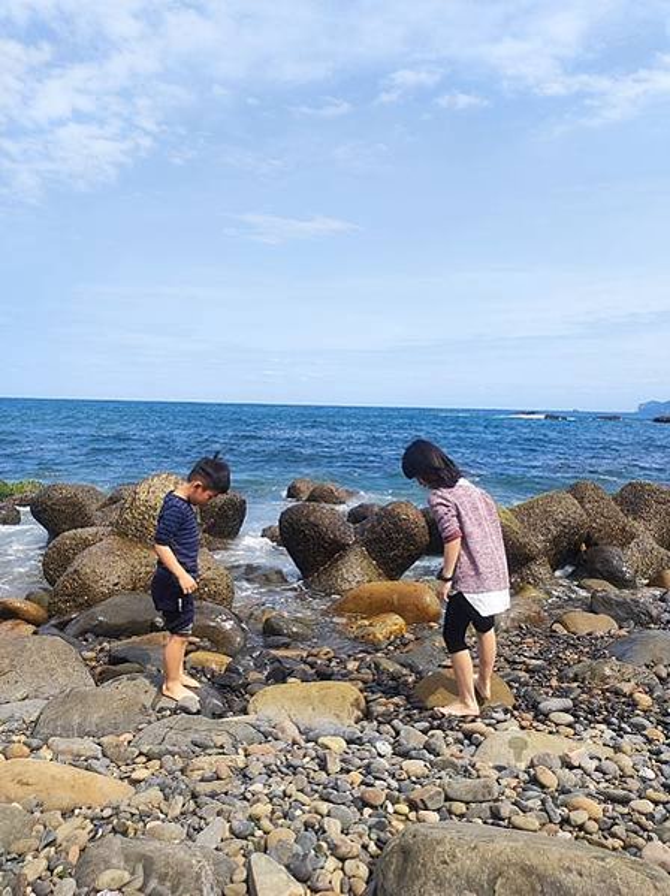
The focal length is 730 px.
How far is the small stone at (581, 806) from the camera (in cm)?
399.2
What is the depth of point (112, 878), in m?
3.229
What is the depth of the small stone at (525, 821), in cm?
378.1
